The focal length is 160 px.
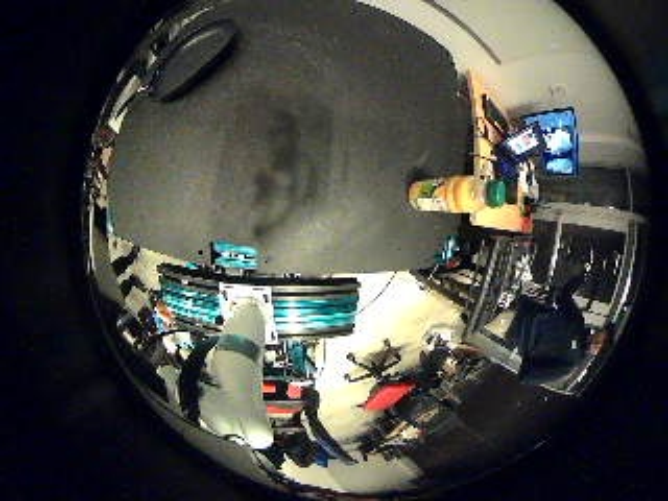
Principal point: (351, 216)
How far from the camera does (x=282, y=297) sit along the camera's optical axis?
0.371 metres

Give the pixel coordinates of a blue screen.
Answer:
(554, 140)

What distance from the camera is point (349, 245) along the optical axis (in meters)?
0.320

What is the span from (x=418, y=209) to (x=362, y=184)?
0.156m

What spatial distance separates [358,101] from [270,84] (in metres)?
0.194

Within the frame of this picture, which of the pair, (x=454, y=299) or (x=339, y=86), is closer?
(x=339, y=86)

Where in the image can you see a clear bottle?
[458,193]

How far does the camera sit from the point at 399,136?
34.9cm

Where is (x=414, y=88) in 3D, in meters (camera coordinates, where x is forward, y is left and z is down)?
(0.367, -0.157, -0.359)

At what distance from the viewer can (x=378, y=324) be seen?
56.64 inches

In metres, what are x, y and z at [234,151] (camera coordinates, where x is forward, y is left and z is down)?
(0.231, 0.226, -0.114)

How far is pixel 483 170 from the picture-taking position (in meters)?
0.493

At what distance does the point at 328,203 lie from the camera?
11.82 inches

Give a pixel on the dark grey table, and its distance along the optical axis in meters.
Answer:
(345, 115), 0.302 meters

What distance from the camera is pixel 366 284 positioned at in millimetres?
1296

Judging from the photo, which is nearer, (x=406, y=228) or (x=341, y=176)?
(x=341, y=176)

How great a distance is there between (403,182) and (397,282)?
1.367 m

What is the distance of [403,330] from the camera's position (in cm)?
157.2

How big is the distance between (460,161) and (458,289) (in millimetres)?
1358
